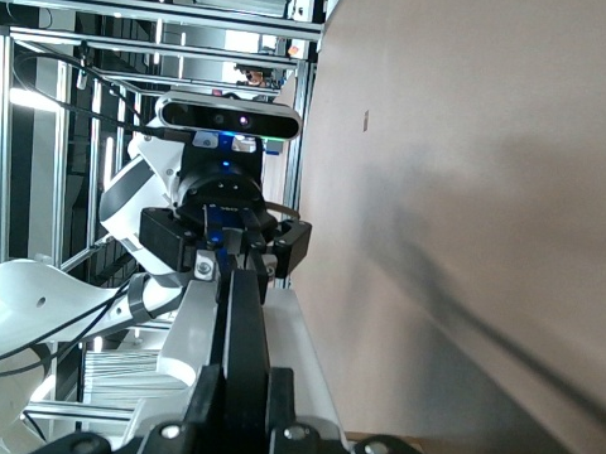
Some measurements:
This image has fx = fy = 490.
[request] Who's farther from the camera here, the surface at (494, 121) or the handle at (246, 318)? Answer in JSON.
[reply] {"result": "surface at (494, 121)"}
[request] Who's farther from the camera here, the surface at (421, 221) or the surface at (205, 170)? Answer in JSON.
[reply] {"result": "surface at (421, 221)"}
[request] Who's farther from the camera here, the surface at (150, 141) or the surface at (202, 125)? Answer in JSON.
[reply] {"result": "surface at (150, 141)"}
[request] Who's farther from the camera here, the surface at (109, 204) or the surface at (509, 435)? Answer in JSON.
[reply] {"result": "surface at (109, 204)"}
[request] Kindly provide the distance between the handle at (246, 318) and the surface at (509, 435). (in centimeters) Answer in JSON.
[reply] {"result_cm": 18.7}
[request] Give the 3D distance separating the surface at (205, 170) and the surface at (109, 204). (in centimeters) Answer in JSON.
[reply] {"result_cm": 19.3}
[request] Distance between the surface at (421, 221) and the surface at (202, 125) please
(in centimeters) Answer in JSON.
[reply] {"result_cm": 22.0}
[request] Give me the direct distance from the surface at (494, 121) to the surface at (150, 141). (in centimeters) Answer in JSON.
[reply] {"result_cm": 25.9}
